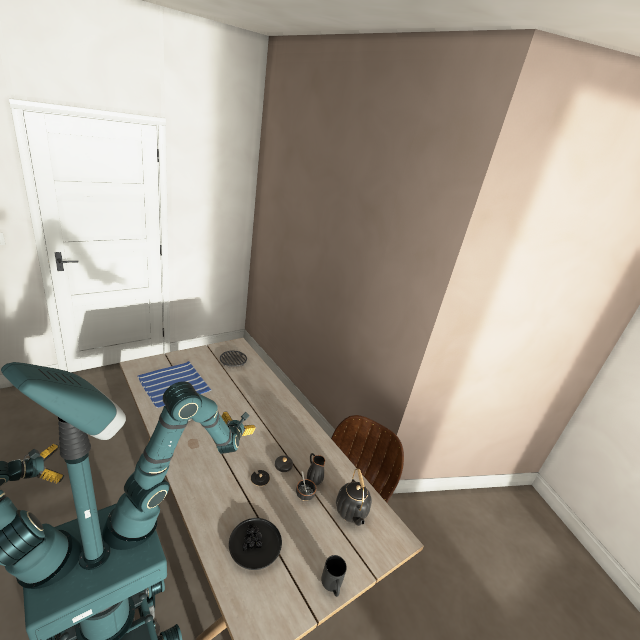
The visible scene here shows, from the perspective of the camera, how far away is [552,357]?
97.08 inches

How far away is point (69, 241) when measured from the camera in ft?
9.552

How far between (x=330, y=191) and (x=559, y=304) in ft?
5.158

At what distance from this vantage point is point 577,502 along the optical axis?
275.9 centimetres

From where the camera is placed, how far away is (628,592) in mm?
2423

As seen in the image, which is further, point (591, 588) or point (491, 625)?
point (591, 588)

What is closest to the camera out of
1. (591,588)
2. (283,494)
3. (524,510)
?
(283,494)

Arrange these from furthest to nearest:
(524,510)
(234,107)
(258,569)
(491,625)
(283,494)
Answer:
(234,107), (524,510), (491,625), (283,494), (258,569)

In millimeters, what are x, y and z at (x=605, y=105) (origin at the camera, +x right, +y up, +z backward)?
(1249, 938, -1741)

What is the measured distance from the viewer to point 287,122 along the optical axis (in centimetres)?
298.4

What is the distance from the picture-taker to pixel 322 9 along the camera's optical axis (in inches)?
73.24

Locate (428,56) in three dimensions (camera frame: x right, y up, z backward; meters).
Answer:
(0.528, 1.281, -1.935)

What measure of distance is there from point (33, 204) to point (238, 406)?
6.432 ft

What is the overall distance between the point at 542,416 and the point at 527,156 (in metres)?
1.792

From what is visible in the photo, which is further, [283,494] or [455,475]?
[455,475]

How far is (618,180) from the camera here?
193.8cm

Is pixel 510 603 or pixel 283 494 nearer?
pixel 283 494

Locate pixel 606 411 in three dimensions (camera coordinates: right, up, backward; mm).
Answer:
(1850, -591, -2570)

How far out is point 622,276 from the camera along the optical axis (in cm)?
224.7

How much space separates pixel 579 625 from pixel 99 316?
12.697ft

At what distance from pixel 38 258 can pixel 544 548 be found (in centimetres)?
399.7

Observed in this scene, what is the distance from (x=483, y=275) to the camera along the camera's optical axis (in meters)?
2.064

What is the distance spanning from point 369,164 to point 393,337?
1046 mm
